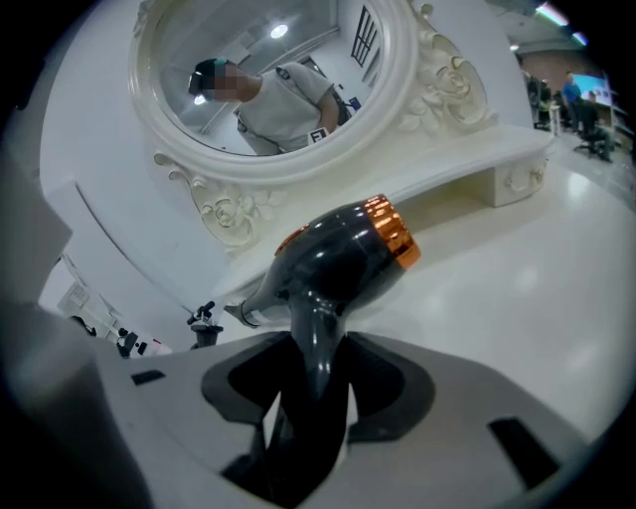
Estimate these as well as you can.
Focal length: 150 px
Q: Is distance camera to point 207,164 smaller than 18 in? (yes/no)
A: yes
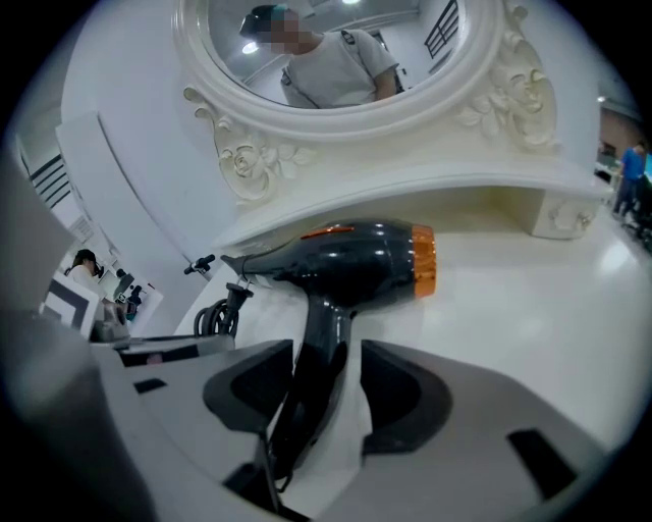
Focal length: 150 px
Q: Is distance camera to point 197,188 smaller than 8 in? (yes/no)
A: no
